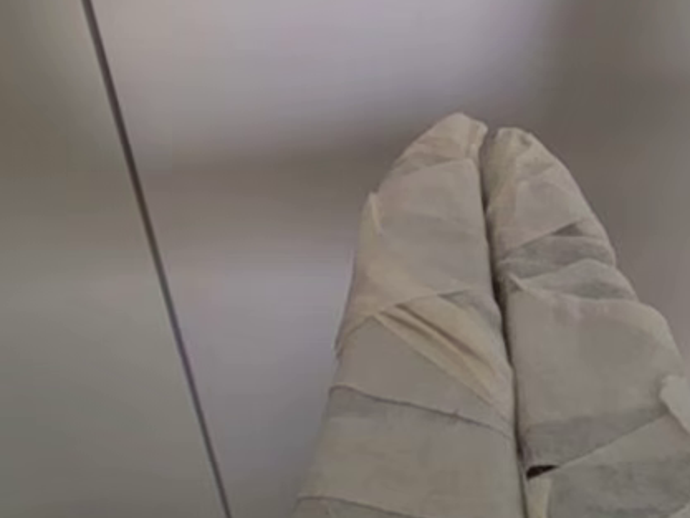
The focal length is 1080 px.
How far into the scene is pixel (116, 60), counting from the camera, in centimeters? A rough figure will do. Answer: 54
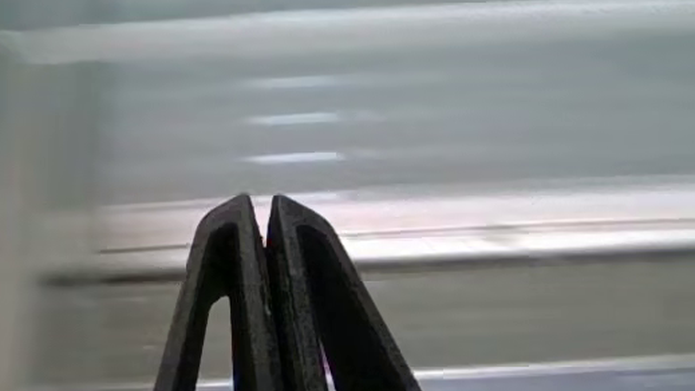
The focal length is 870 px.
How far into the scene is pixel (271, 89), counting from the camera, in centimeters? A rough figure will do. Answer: 46
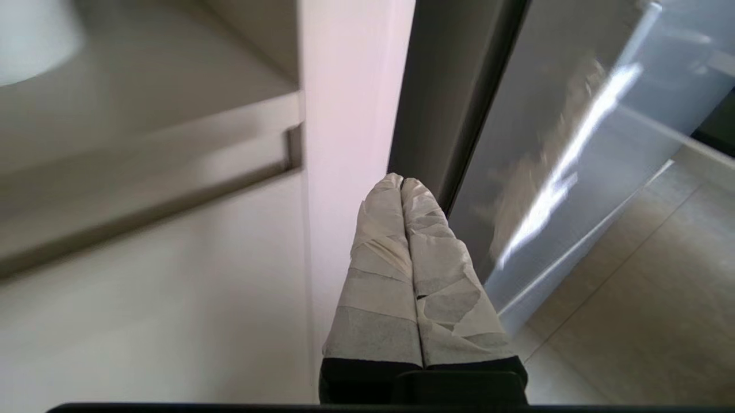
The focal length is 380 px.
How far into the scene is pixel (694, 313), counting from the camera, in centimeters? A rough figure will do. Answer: 137
